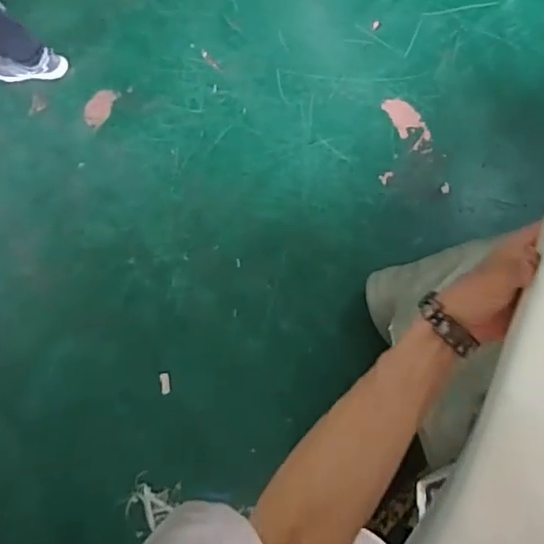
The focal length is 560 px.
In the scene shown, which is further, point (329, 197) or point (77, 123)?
point (77, 123)

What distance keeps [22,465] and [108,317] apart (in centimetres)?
41.2

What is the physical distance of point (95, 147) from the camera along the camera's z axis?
5.698 ft

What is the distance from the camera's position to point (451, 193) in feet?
5.091

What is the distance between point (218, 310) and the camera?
159.3cm

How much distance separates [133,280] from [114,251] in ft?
0.332

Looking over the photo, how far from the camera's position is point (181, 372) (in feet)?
5.271

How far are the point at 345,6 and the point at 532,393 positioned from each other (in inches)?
65.94

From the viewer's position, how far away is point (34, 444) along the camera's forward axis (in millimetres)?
1641

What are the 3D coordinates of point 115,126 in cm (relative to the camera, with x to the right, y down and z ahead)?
(-49.1, -47.2, 174.7)

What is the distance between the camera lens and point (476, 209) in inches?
59.73

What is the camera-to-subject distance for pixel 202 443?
157.2 centimetres

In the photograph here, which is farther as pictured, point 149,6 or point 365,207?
point 149,6

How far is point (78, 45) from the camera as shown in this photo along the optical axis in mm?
1810

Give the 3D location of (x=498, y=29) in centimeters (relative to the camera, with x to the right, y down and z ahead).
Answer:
(73.0, -78.0, 163.1)

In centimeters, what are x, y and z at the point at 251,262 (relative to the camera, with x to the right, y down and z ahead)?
(-5.4, -4.2, 158.9)

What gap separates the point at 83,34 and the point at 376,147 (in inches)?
41.66

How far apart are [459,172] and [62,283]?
117.3 cm

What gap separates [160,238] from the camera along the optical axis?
1634 millimetres

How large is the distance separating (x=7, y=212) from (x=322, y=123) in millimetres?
980

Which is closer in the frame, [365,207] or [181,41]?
[365,207]
